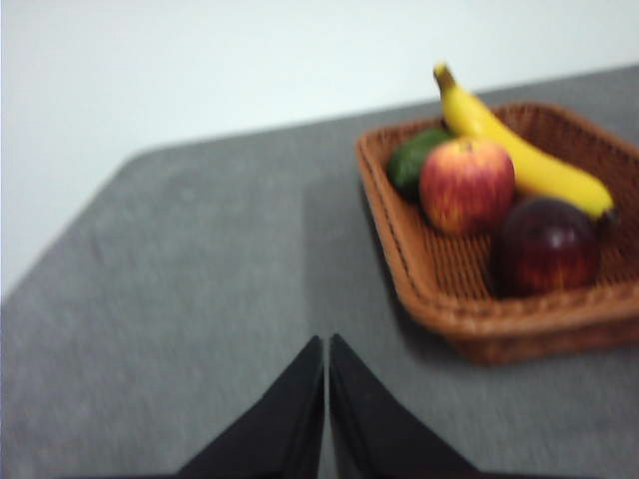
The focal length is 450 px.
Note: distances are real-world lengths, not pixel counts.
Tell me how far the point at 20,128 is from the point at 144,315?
1.643ft

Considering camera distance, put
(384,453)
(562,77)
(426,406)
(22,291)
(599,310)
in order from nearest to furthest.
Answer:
(384,453) → (599,310) → (426,406) → (22,291) → (562,77)

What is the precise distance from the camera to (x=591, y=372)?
244 millimetres

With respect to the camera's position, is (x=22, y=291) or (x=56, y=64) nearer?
(x=22, y=291)

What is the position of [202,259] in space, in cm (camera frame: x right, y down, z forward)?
(-11.1, 1.8, 40.3)

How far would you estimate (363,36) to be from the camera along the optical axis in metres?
0.649

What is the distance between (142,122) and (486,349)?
2.028 feet

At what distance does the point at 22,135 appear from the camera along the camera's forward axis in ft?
2.213

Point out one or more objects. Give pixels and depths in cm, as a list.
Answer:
- banana (520, 156): 36.2 cm
- basket (438, 299): 21.8 cm
- plum (547, 245): 24.6 cm
- red apple (465, 185): 31.7 cm

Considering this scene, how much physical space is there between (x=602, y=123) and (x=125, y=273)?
536 mm

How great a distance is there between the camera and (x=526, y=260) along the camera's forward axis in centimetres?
25.4

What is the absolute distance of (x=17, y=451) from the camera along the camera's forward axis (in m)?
0.257

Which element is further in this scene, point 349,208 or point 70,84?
point 70,84

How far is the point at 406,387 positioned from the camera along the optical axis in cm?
25.4

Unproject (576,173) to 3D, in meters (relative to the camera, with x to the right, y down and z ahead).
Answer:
(0.179, -0.048, 0.327)

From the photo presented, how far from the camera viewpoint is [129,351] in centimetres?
31.5

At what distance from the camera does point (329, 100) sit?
2.273ft

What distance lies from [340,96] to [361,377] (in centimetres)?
64.5
